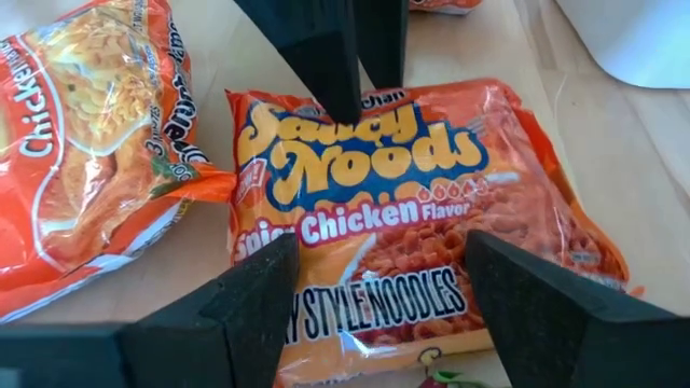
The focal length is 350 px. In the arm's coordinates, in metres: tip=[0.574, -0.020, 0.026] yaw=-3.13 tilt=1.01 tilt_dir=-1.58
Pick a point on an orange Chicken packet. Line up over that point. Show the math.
Orange Chicken packet: at (87, 140)
Where the gripper would land: (377, 252)
Offset right in the image ~ -0.100 m
Offset up in the image ~ 0.034 m
Image right, in the arm's axes = (cos(yaw), sin(yaw)) = (cos(-3.13), sin(-3.13)) = (-1.000, -0.012)
Image up, in the arm's axes = (-sin(yaw), cos(yaw)) = (0.012, -1.000)
Move = offset right * image right + offset up * image up = -0.100 * (-1.000, -0.012) + 0.034 * (0.012, -1.000) = (0.100, -0.033) m
Goal = tip + move = (0.574, -0.020) + (0.100, -0.033) = (0.674, -0.053) m
Distance to move = sqrt(0.100**2 + (-0.033)**2) = 0.105 m
Lined up before moving (within 0.02 m)? 0.105 >= 0.02, so no
